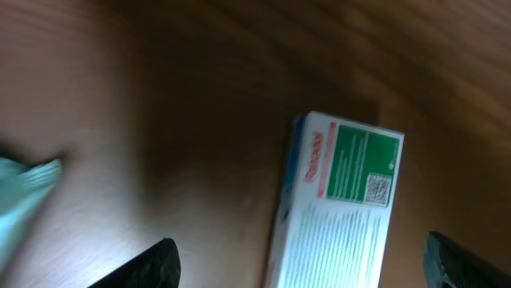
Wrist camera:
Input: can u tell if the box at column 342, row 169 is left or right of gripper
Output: Confirmed: right.
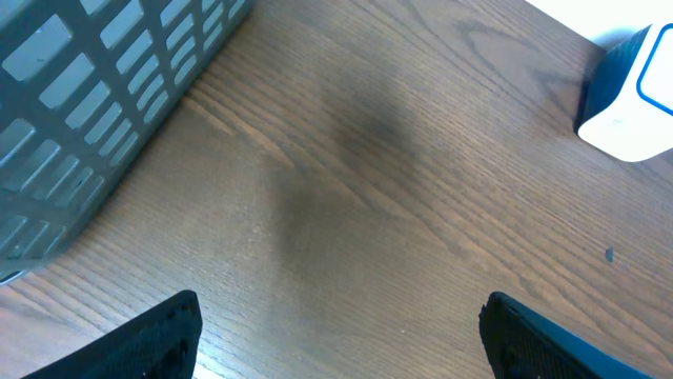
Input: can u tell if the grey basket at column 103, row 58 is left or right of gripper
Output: Confirmed: left.
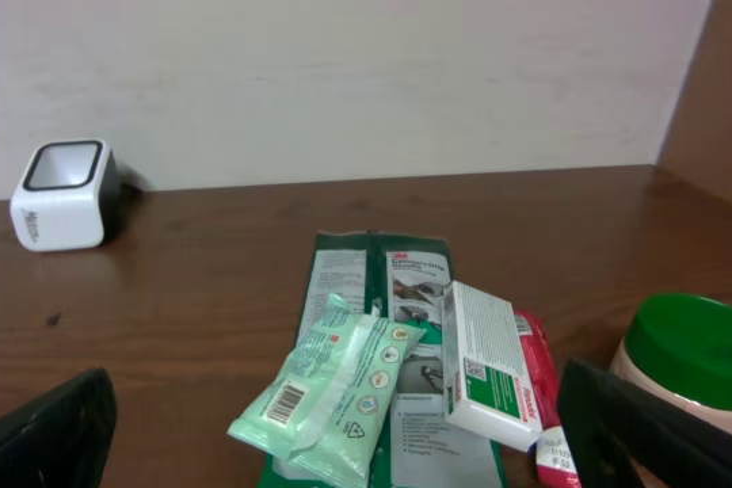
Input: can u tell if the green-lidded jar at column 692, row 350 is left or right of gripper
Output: Confirmed: right.
